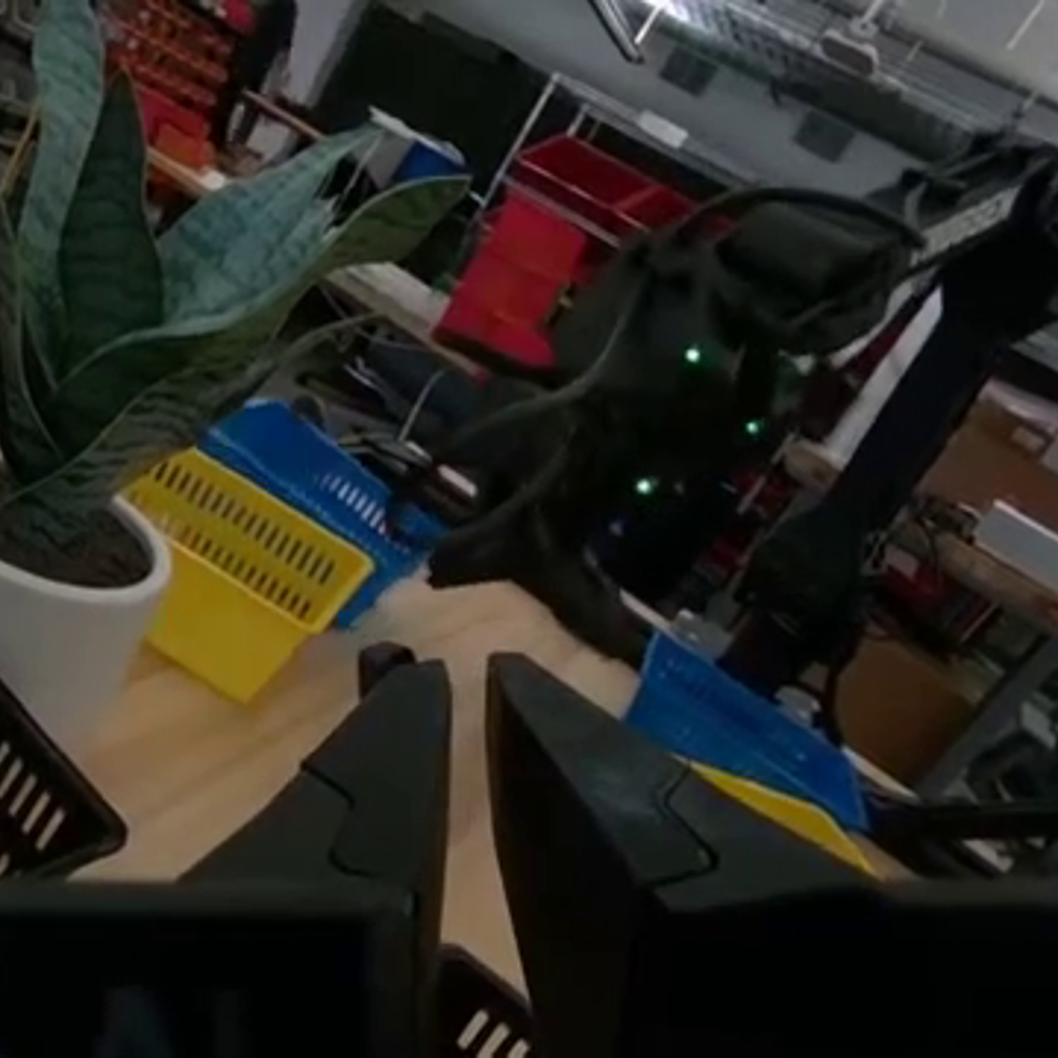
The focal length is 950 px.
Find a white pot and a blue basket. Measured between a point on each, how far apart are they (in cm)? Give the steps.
White pot: at (54, 633), depth: about 29.9 cm
Blue basket: at (695, 709), depth: about 58.9 cm
Difference across the image: about 30.4 cm
Depth difference = 58.9 - 29.9 = 29.0 cm
Straight-line distance = sqrt(difference across the image^2 + depth difference^2) = sqrt(30.4^2 + 29.0^2) = 42.0 cm
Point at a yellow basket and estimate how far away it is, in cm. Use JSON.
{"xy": [213, 618], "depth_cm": 42.1}
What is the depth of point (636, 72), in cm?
393.9
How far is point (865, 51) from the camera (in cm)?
367.8
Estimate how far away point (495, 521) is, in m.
0.50
